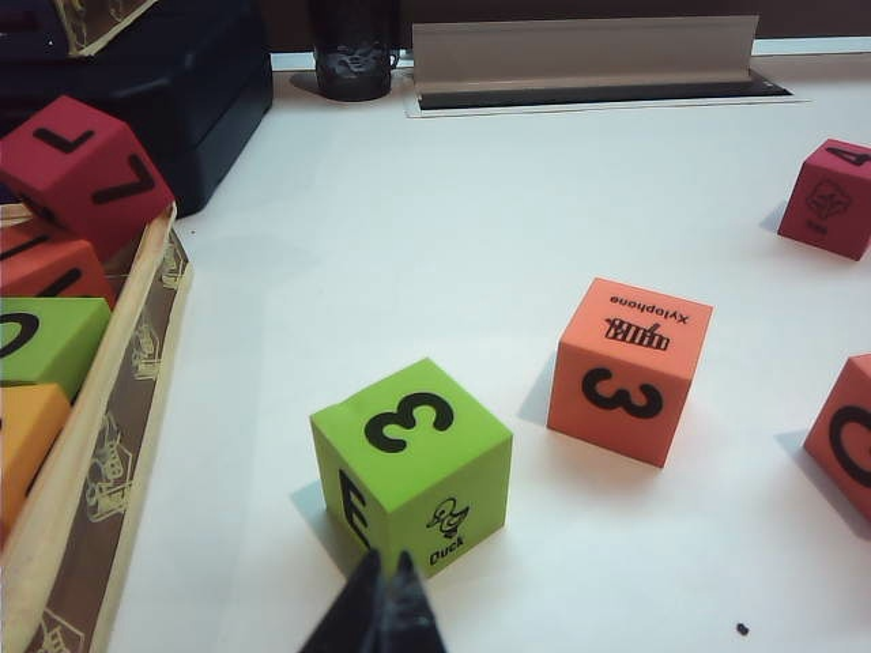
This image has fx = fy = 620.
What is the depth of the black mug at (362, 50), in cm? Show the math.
True span: about 8.5 cm
Edges: (315, 50), (398, 50)
Apparent span = 398 - 315 = 83 px
Depth = focal length * true span / apparent span = 620 * 8.5 / 83 = 63.5 cm
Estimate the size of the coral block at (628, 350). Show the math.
True span: about 6.9 cm
Edges: (598, 444), (648, 292)
Apparent span = sqrt((648 - 598)^2 + (444 - 292)^2) = 160 px
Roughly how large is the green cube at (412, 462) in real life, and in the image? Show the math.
True span: about 6.9 cm
Edges: (363, 391), (472, 546)
Apparent span = sqrt((472 - 363)^2 + (546 - 391)^2) = 189 px
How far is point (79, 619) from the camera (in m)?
0.19
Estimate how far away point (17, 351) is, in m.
0.23
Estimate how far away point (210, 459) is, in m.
0.26
